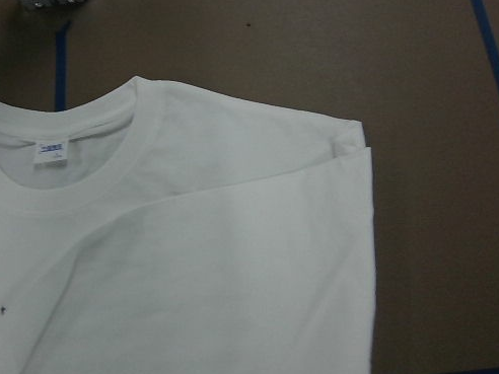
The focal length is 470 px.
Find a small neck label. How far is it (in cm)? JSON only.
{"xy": [50, 152], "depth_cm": 42.8}
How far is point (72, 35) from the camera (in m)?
0.47
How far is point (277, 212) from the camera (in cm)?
39.5
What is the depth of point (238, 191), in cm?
40.3
